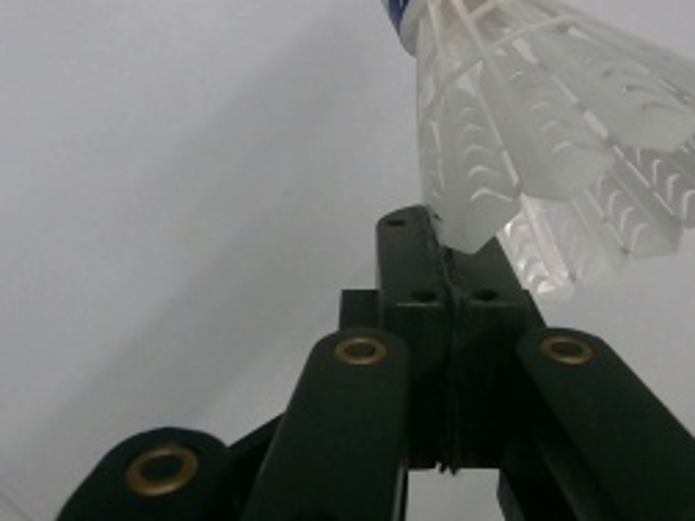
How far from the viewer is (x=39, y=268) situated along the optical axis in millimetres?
182

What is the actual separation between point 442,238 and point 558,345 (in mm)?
31

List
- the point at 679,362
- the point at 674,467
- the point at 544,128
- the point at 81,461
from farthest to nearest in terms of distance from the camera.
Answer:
the point at 679,362
the point at 81,461
the point at 544,128
the point at 674,467

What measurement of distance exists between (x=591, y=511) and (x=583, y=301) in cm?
15.3

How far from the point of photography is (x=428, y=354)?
8.7 cm

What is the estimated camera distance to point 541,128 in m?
0.09

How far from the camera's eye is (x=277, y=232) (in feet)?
0.63

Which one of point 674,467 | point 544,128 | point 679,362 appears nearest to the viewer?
point 674,467

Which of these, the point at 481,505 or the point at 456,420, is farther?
the point at 481,505

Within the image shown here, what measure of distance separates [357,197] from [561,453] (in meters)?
0.14

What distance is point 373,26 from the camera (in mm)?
214

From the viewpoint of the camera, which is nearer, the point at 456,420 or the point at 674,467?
the point at 674,467

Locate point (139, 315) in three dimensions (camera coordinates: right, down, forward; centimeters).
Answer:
(-6.2, 1.7, 18.2)

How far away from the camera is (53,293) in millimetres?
181

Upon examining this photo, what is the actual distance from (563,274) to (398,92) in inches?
4.69

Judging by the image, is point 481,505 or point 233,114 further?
point 233,114

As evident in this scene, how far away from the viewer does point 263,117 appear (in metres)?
0.20

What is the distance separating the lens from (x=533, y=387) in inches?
2.82

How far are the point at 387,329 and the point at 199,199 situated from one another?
121 mm

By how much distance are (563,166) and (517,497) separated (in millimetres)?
46

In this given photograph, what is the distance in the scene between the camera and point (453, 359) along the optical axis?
0.09 m

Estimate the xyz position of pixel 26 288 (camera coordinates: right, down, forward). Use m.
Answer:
(-0.094, 0.008, 0.181)

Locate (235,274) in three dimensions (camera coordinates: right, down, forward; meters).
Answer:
(-0.034, 0.004, 0.188)
